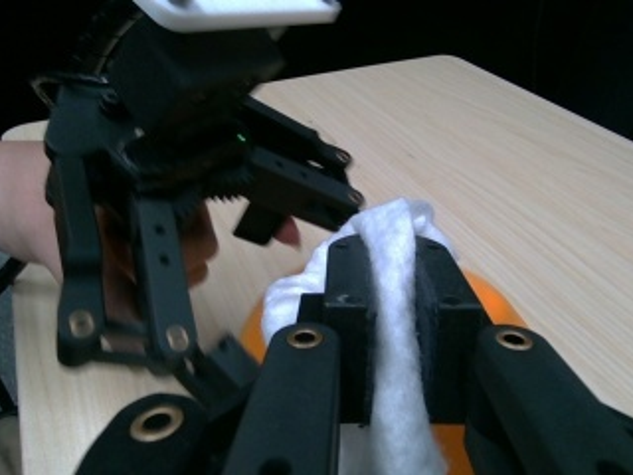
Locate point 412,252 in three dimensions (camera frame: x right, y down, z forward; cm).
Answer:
(2.1, 0.3, 9.1)

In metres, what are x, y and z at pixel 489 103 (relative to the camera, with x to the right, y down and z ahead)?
(0.219, -0.169, 0.530)

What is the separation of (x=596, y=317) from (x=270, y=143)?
0.25 metres

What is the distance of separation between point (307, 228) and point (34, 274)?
190 mm

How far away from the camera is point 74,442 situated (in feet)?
0.70

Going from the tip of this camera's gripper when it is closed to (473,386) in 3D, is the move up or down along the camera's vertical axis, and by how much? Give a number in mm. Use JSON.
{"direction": "down", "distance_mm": 17}

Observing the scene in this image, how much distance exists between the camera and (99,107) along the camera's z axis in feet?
0.44

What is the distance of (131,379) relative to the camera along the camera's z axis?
0.789ft

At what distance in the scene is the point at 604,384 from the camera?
24.0cm

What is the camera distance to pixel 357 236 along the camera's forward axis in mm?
99

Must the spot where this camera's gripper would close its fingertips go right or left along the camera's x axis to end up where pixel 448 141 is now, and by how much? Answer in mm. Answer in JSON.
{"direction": "right", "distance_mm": 126}

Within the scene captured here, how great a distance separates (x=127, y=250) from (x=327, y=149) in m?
0.09

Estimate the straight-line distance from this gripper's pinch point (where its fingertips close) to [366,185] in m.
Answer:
0.28

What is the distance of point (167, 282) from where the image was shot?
12.0cm

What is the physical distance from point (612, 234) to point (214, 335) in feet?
1.06

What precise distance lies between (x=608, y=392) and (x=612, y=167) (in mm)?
283

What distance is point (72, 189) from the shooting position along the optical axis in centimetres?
12.1

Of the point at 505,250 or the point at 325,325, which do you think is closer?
the point at 325,325

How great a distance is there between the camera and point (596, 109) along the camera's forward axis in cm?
149.7

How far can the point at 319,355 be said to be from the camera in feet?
0.21

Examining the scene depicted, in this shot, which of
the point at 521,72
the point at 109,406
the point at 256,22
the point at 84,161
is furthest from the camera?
the point at 521,72

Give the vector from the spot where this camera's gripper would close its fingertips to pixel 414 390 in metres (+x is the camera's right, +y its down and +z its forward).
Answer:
(0.003, 0.021, -0.035)

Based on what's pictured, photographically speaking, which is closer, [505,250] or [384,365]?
[384,365]

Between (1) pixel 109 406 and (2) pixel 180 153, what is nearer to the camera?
(2) pixel 180 153

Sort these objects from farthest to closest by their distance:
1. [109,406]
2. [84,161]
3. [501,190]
[501,190], [109,406], [84,161]

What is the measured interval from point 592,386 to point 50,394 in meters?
0.30

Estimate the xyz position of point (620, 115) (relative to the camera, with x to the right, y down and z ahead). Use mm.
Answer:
(1090, -437, 1473)
